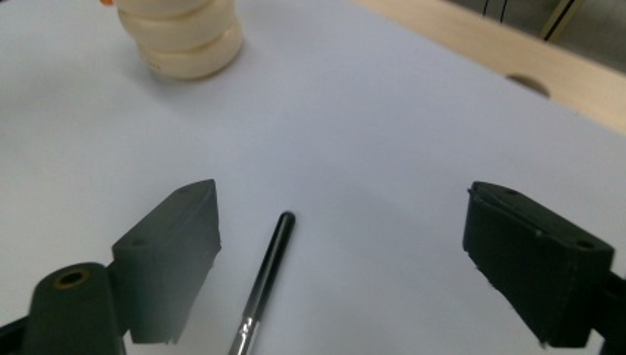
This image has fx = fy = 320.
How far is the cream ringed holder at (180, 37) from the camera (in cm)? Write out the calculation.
Real size: about 9.4 cm
Edges: (133, 39), (241, 39)
Apparent size = 241 - 133 = 108 px
Depth = focal length * real size / apparent size = 320 * 9.4 / 108 = 27.9 cm
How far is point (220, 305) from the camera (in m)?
0.204
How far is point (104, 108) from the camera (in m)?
0.297
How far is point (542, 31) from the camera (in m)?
1.205
